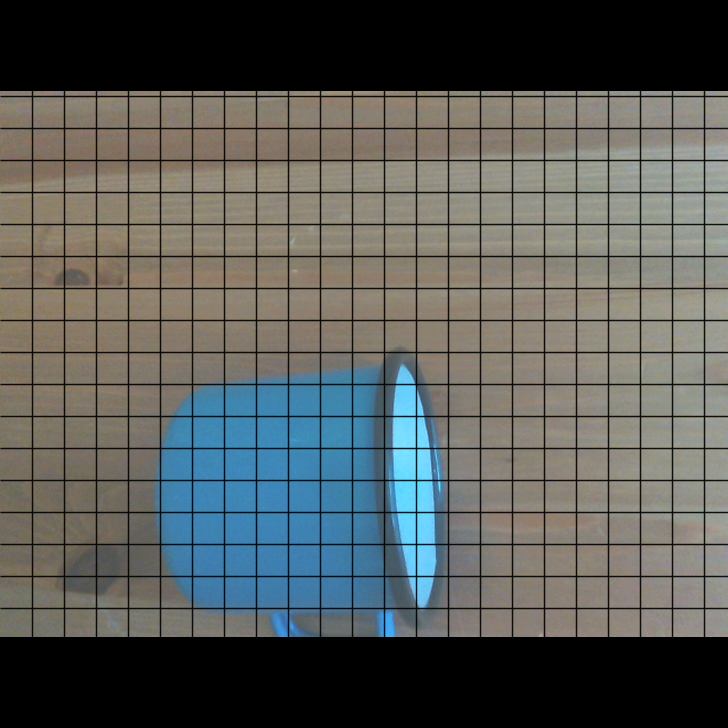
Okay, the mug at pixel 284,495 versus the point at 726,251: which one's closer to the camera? Should be the mug at pixel 284,495.
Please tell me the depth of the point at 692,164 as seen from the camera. 28.7 cm from the camera.
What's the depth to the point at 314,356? About 29.7 cm from the camera.
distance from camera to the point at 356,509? It's about 20.0 cm away.
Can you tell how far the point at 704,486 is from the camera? I'd say 25.6 cm.
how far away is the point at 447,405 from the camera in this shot Estimated at 28.1 cm.
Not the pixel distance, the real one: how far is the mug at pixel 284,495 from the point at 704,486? approx 15.7 cm
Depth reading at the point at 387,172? Close to 31.2 cm.
